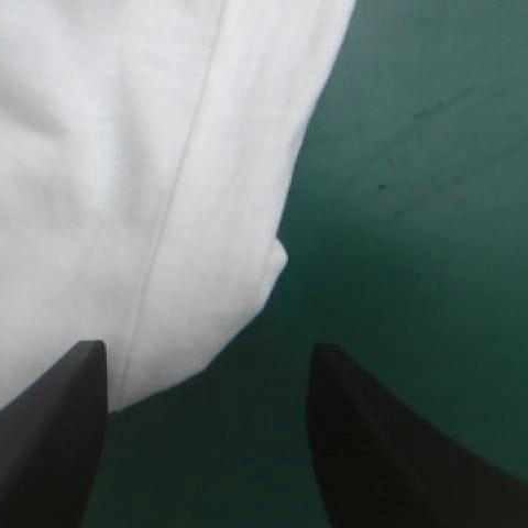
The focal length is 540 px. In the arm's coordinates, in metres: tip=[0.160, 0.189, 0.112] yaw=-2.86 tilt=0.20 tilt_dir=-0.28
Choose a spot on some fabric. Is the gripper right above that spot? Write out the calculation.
Fabric: pixel (72, 167)
Spot straight below the gripper: (219, 343)
Offset right in the picture ≈ -0.038 m
Offset up in the picture ≈ 0.044 m
Picture right, in the arm's axes = (cos(yaw), sin(yaw)) = (cos(-2.86), sin(-2.86)) = (-0.961, -0.278)
Picture up, in the arm's axes = (-sin(yaw), cos(yaw)) = (0.278, -0.961)
Move = offset right × picture right + offset up × picture up = -0.038 × (-0.961, -0.278) + 0.044 × (0.278, -0.961) = (0.049, -0.032) m
New position = tip + move = (0.160, 0.189) + (0.049, -0.032) = (0.209, 0.157) m
Length of the move = √(0.049² + (-0.032)²) = 0.059 m
Lined up (within 0.02 m)? 0.059 ≥ 0.02, so no
